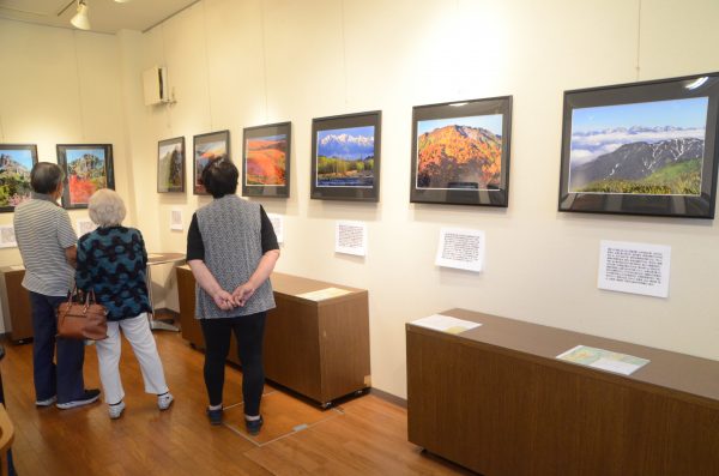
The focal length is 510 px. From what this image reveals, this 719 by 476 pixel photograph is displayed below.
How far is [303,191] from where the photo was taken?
3893 mm

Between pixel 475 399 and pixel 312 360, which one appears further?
pixel 312 360

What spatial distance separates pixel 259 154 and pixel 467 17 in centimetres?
213

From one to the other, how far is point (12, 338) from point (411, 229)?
420 cm

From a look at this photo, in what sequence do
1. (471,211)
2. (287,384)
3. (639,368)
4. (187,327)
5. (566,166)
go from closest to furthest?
(639,368), (566,166), (471,211), (287,384), (187,327)

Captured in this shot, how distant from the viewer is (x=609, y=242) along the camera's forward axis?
2.26 metres

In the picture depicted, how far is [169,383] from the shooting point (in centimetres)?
379

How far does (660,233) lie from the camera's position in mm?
2119

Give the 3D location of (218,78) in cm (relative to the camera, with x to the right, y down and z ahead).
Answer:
(-131, -148, 469)

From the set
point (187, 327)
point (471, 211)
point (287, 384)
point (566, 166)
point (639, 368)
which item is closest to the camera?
point (639, 368)

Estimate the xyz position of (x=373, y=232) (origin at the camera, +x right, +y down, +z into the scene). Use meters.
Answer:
(0.09, -0.04, 3.37)

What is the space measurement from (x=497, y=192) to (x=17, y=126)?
16.7 feet

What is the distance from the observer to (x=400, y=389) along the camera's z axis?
129 inches

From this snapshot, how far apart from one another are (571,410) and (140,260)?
2.50 m

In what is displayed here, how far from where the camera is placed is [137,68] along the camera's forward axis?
5770mm

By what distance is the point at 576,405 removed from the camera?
1993 mm

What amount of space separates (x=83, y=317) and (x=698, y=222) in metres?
3.17

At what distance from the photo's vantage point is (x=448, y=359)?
2430mm

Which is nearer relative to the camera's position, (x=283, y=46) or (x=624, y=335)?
(x=624, y=335)

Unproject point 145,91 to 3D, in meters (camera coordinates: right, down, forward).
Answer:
(-2.41, -1.65, 5.69)

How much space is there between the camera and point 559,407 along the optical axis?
2.05m

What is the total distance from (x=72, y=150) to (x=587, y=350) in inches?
218

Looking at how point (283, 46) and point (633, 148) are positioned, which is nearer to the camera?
point (633, 148)
